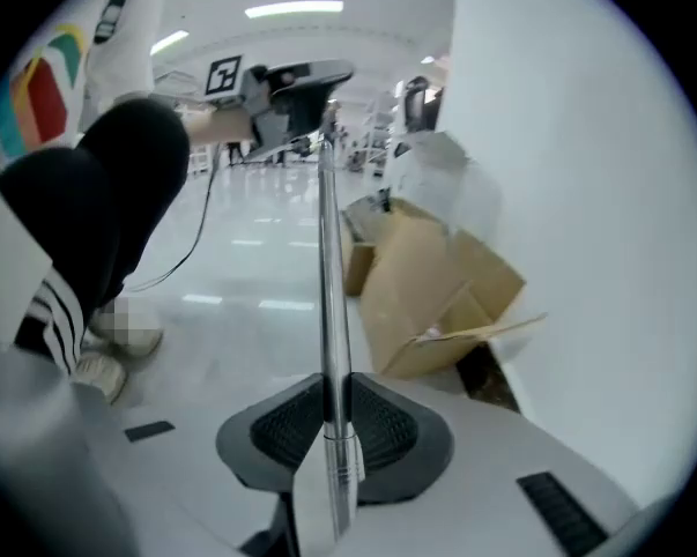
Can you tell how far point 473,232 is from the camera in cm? 30.7 centimeters
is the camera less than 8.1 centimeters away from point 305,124 No
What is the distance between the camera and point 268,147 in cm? 18.5 centimeters
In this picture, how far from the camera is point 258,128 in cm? 16.7 centimeters
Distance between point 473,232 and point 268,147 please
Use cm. 38.4 centimeters
